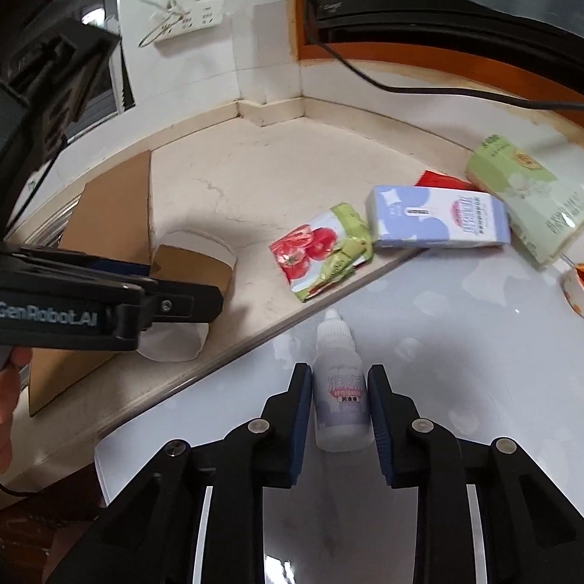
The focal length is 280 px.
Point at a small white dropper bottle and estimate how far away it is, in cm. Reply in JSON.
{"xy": [342, 394], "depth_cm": 10.5}
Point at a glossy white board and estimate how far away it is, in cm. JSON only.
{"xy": [507, 380], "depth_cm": 13.3}
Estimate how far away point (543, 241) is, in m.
0.153
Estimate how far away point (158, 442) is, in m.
0.119
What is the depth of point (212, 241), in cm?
16.4
